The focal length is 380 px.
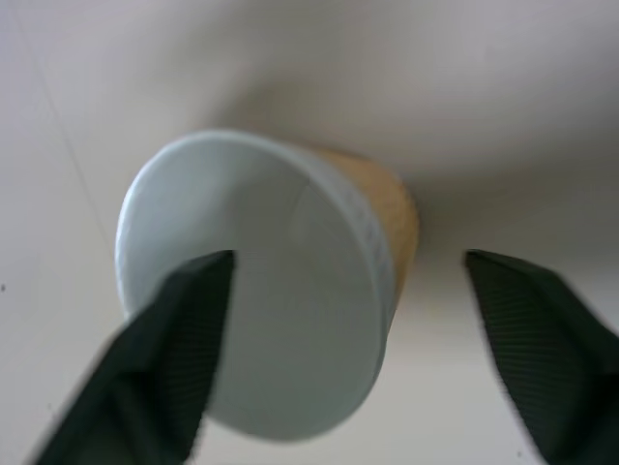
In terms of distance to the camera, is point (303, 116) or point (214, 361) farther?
point (303, 116)

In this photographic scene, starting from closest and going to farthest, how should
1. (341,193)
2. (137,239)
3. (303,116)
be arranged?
(341,193), (137,239), (303,116)

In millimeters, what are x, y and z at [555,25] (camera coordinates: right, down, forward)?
(75, -64, 115)

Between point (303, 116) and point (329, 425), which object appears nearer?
point (329, 425)

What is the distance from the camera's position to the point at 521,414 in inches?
3.10

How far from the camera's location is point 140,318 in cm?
6.7

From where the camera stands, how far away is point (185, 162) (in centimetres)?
9.9

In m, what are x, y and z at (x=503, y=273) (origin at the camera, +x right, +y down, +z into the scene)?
(0.044, 0.009, 0.085)

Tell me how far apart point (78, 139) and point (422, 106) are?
7.75 inches

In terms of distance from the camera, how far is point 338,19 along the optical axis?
5.47 inches

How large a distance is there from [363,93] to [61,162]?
19.8 centimetres

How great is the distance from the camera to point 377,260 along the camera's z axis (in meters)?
0.08

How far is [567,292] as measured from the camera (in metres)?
0.07

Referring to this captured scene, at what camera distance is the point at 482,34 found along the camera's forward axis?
122 millimetres

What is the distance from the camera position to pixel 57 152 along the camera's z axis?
0.23m

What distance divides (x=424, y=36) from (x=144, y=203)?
10.6cm

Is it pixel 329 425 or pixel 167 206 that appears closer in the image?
pixel 329 425

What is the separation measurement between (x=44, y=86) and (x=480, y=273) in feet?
0.84

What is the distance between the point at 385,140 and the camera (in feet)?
0.47

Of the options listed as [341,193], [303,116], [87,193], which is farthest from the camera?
[87,193]

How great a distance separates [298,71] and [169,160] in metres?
0.08

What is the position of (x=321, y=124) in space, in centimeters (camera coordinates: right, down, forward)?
(0.5, -4.4, 15.2)
